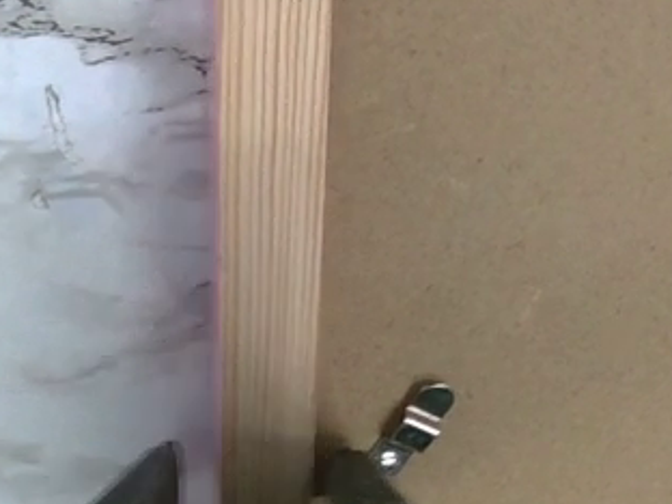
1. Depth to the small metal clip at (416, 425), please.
15.9 centimetres
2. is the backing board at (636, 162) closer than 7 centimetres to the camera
No
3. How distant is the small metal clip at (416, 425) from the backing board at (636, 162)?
6.1 centimetres
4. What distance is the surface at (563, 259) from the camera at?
15.6 centimetres
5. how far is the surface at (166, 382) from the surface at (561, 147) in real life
7.9 centimetres
